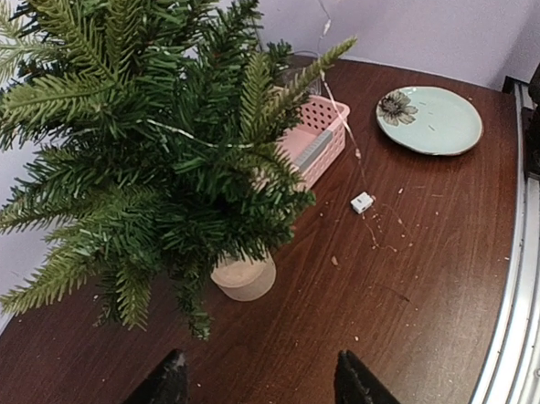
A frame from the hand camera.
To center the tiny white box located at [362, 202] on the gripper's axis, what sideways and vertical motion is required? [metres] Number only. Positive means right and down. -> [+0.142, +0.078]
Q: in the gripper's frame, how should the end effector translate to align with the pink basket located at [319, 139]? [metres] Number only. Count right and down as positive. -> [+0.079, -0.004]
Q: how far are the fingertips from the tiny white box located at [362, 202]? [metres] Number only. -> 0.358
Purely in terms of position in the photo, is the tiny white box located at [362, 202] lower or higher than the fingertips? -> higher
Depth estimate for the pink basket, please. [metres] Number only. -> 0.406
